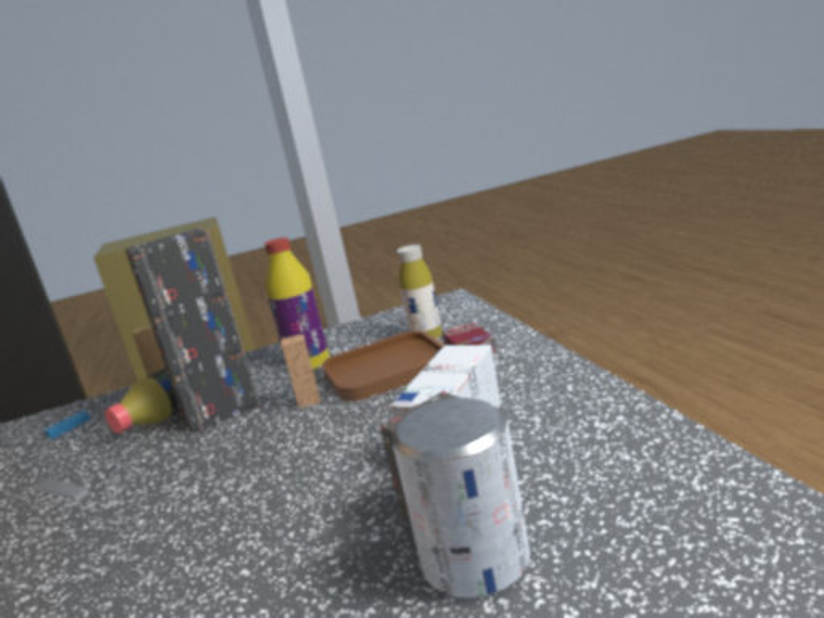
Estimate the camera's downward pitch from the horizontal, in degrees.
about 18 deg
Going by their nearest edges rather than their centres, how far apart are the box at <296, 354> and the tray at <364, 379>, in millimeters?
about 18 mm
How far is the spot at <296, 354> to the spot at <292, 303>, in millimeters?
about 112 mm
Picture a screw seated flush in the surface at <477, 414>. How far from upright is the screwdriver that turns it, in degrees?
about 0 deg
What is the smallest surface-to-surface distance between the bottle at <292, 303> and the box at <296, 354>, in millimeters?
about 91 mm
